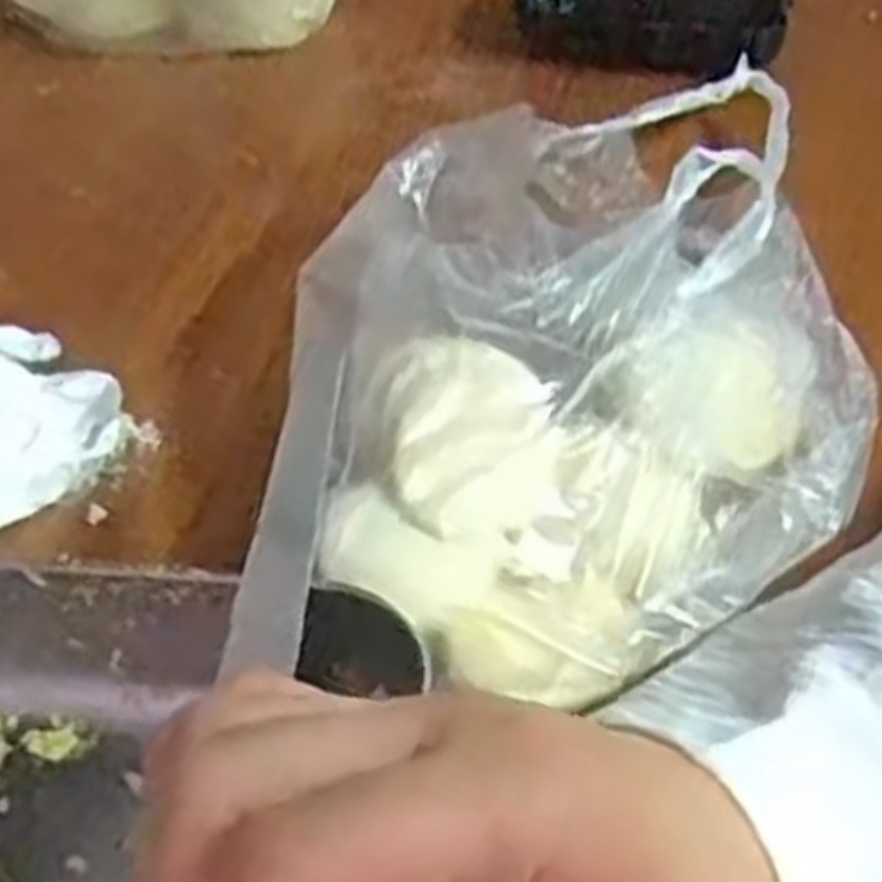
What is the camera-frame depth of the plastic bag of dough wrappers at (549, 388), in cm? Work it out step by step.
Edges: (289, 388), (876, 388)
True size parallel to the image plane ~ 18.5 cm
Size in the image = 876 - 289 = 587 px
Focal length ~ 1360 px
Depth = focal length * true size / size in the image = 1360 * 18.5 / 587 = 42.9 cm
